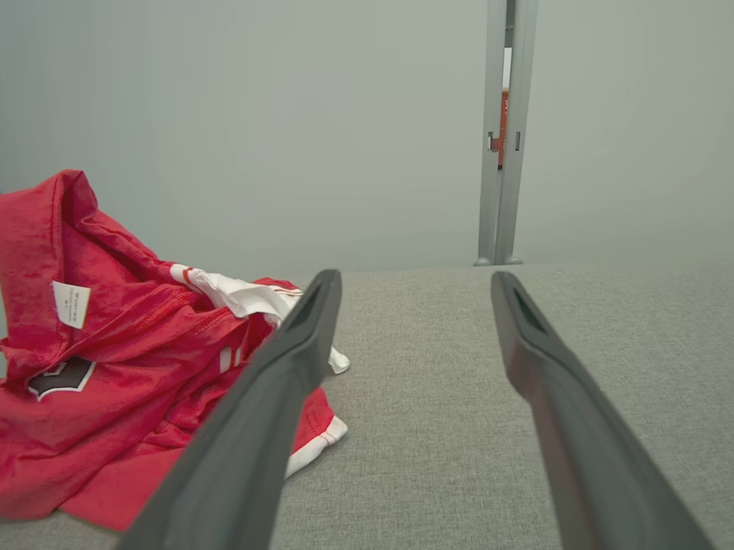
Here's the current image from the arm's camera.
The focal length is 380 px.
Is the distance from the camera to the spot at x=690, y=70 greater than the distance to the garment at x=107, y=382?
Yes.
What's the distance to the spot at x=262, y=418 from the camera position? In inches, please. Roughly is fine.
3
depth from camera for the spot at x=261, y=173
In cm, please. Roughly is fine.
73
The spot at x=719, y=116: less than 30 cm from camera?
No.
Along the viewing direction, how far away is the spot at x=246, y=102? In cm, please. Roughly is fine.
67
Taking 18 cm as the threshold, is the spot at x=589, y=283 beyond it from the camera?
Yes.
